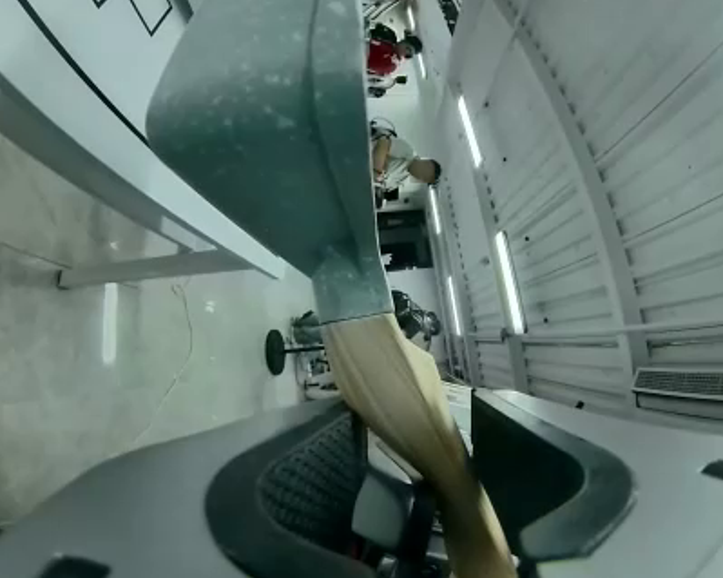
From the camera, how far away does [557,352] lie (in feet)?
8.51

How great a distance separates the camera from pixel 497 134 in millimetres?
3139

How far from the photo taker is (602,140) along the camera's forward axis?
4.755 feet

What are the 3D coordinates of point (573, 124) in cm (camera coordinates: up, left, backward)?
(144.6, -181.8, -166.9)

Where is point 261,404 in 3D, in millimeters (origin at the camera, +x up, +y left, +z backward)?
(-968, 847, -2246)

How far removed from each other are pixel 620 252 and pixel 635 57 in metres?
1.49

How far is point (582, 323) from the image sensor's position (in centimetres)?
210.7

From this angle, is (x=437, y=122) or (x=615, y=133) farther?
(x=437, y=122)

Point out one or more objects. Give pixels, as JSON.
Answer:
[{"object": "grey pan", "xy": [267, 66]}, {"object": "pale handle", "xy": [410, 424]}]

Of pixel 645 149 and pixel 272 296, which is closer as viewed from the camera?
pixel 645 149

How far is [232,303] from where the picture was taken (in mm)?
2058

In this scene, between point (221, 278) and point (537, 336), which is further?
point (537, 336)

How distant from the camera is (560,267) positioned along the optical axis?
7.721 ft

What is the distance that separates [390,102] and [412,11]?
260.3 centimetres

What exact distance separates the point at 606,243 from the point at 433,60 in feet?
16.37

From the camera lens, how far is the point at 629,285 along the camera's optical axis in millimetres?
1432

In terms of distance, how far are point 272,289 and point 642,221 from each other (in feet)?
10.87

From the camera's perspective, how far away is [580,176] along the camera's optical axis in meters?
1.61
